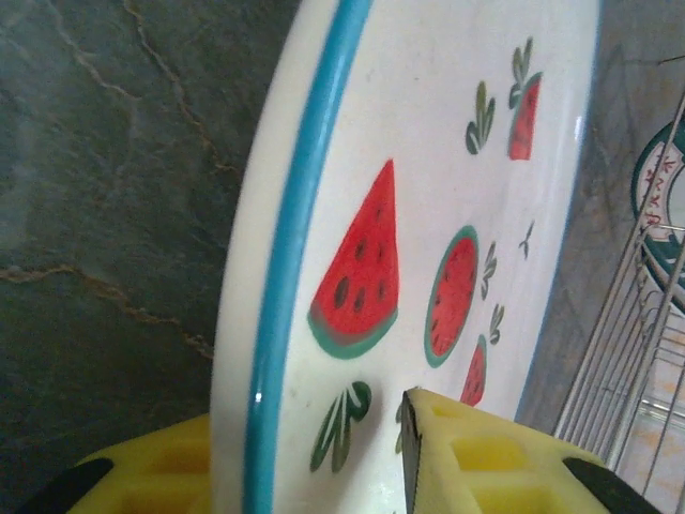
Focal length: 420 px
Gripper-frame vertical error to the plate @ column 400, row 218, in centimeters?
3.6 cm up in the wrist view.
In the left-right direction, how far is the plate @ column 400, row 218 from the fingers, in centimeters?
Approximately 1.4 cm to the right.
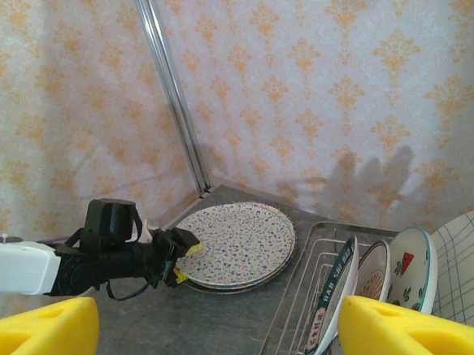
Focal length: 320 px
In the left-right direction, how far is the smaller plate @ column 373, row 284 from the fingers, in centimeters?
Approximately 19.5 cm to the right.
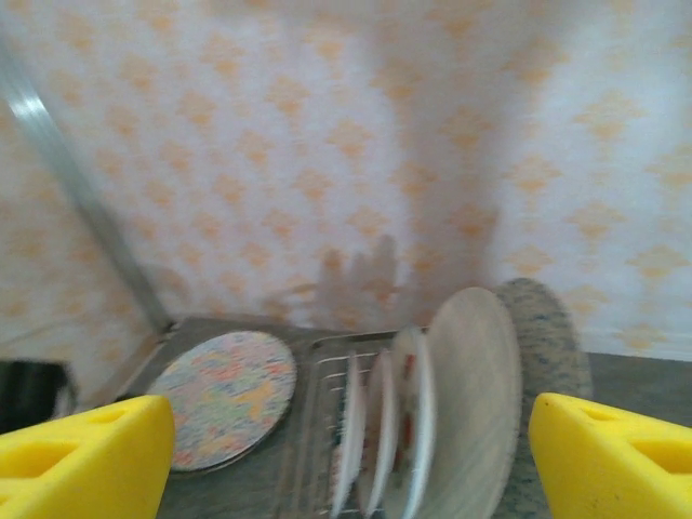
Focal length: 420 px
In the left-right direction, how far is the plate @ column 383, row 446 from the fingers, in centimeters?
Approximately 3.0 cm to the right.
